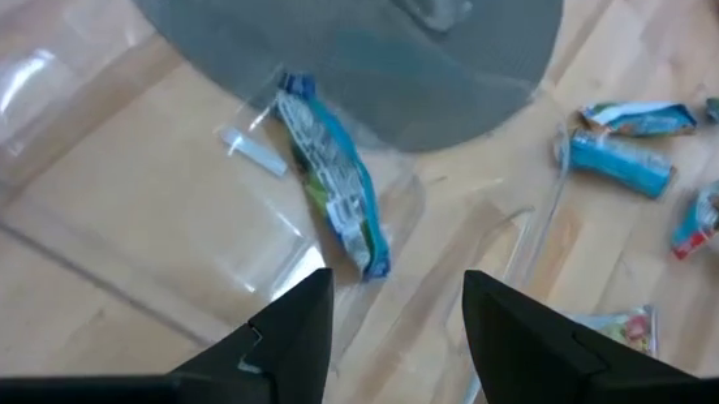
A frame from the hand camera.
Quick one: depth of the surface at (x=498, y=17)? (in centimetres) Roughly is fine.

31cm.

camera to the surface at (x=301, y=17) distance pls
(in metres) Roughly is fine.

0.25m.

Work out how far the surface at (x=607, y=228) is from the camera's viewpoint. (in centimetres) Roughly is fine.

32cm.

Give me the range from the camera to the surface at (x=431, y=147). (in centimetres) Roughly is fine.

27cm.

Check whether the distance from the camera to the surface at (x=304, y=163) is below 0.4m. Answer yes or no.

Yes.

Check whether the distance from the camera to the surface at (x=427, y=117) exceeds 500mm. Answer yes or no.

No.

